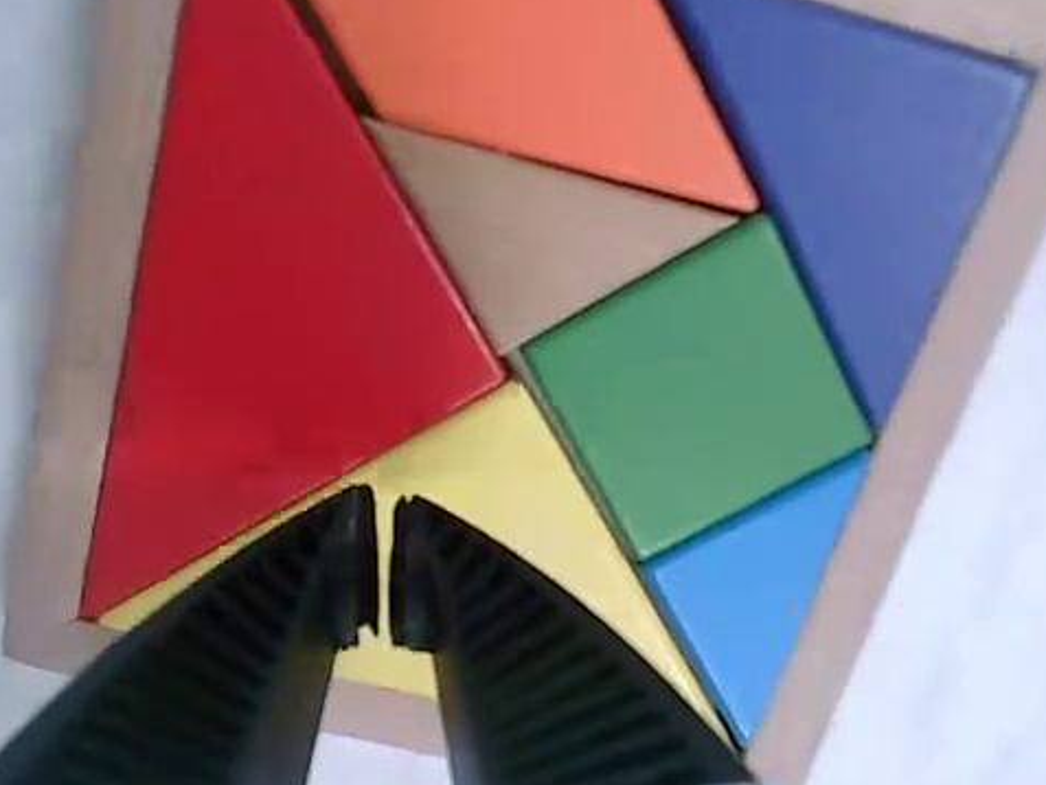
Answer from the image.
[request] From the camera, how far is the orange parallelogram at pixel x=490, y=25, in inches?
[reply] About 4.6 inches from the camera.
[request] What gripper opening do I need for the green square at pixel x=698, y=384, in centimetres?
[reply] 3.6 centimetres, roughly.
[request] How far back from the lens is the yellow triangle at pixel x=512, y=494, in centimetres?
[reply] The camera is 13.5 centimetres from the yellow triangle at pixel x=512, y=494.
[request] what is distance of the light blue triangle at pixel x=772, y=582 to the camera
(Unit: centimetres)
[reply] 13.7 centimetres.
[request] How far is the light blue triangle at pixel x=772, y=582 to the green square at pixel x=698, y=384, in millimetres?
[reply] Roughly 31 millimetres.
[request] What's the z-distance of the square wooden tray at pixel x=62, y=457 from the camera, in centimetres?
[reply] Somewhere near 13.4 centimetres.
